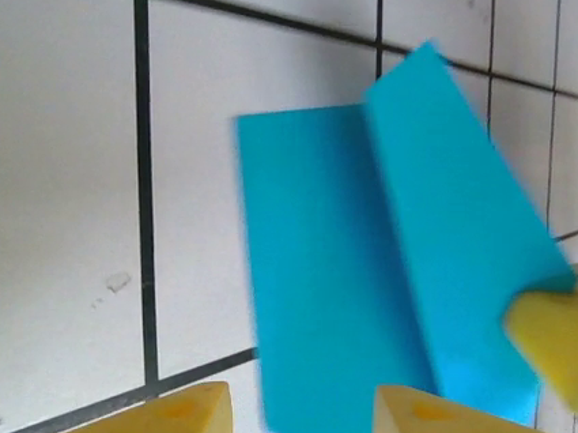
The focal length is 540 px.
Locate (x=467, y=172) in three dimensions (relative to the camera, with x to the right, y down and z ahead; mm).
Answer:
(55, -14, 165)

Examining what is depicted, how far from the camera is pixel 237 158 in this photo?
15.3 cm

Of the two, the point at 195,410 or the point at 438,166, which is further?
the point at 438,166

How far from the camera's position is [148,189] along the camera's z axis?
13.3 cm

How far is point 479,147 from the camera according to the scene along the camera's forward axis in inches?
6.42

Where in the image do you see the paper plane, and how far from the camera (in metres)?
(391, 253), 0.184 metres

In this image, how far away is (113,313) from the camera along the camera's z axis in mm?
129

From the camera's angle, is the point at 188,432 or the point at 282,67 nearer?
the point at 188,432

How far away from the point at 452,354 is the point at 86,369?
0.118 meters

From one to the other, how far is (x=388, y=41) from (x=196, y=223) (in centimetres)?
10.9

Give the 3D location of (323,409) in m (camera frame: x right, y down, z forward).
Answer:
(0.012, 0.065, 0.182)

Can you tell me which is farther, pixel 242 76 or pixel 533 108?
pixel 533 108

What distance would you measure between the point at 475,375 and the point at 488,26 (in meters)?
0.174

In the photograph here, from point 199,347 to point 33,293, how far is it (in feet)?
0.162

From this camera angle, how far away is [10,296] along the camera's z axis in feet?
0.365

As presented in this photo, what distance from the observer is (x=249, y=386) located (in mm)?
165

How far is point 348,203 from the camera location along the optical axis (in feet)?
0.590

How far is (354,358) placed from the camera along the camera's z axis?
0.185 meters
